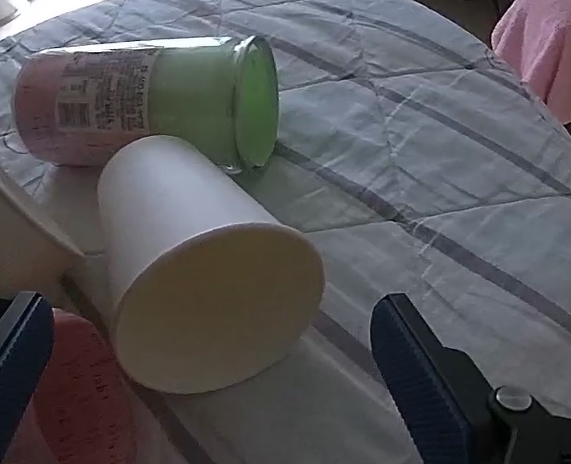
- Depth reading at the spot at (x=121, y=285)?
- 13.5 cm or so.
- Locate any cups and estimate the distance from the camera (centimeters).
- (x=137, y=103), 20.9 cm
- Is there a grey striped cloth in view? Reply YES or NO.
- YES
